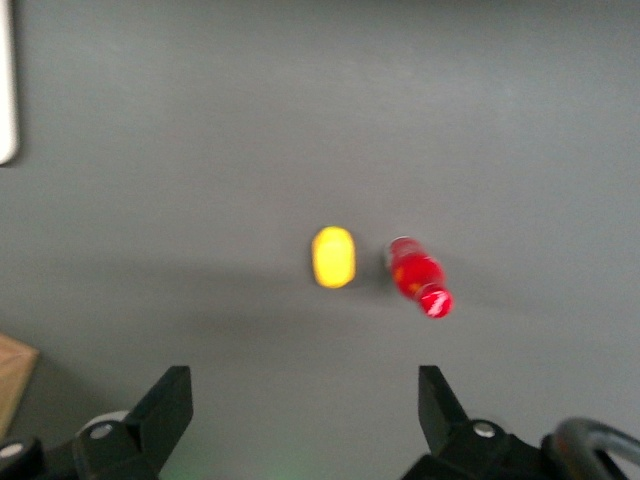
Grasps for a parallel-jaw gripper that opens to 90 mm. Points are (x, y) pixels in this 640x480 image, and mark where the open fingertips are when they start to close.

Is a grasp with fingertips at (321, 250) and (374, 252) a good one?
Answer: No

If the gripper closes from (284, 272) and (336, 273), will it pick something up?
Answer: No

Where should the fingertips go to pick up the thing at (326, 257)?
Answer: [[307, 255], [360, 254]]

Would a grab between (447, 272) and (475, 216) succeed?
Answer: No

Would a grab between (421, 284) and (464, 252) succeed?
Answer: No

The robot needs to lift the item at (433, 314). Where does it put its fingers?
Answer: [[404, 304], [446, 273]]

